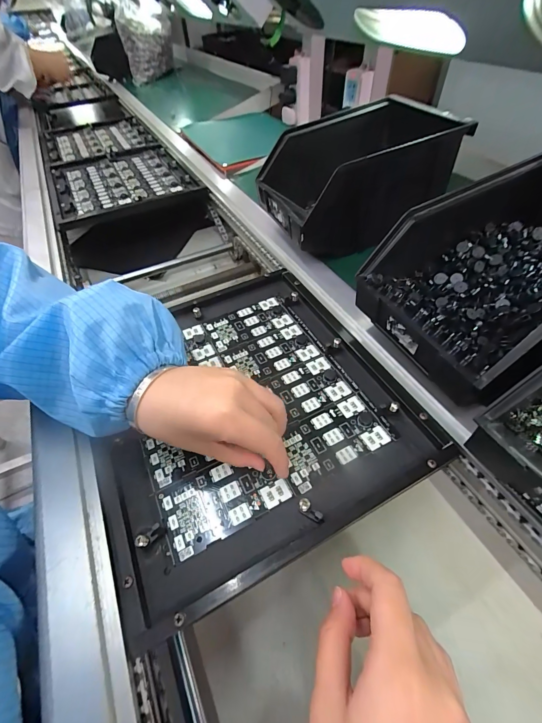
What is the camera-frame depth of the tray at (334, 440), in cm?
31.3
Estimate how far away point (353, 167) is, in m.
0.37
